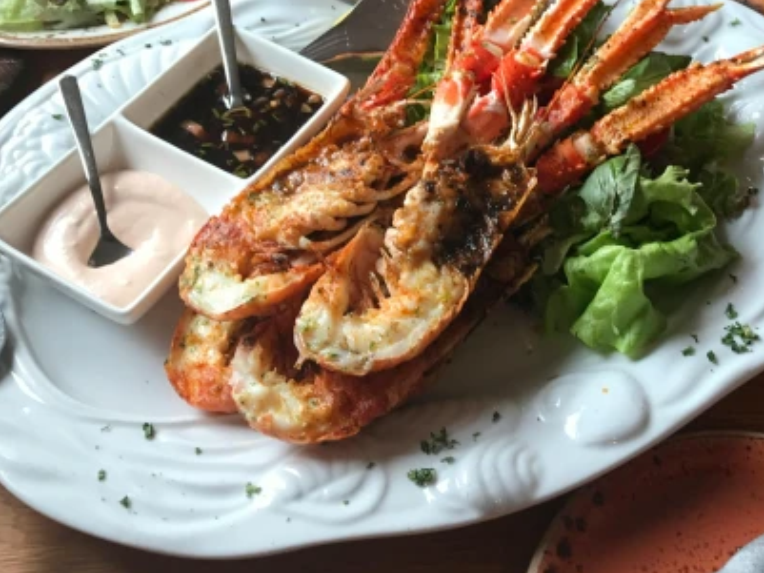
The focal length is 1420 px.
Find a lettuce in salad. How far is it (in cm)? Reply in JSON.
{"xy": [639, 225], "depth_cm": 54.6}
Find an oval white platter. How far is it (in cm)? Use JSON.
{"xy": [484, 385], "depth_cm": 52.3}
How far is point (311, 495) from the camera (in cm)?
47.5
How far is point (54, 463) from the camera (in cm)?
47.8
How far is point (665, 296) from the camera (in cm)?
54.0
